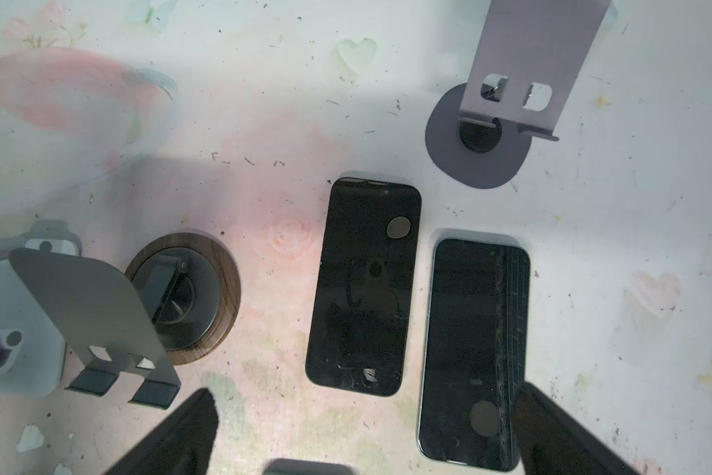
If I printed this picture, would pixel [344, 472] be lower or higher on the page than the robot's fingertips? lower
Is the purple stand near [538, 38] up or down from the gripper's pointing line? up
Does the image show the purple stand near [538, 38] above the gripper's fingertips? yes
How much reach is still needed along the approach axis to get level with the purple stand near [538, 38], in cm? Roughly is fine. approximately 14 centimetres
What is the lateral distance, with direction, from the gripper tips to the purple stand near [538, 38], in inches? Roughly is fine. right: 4 inches
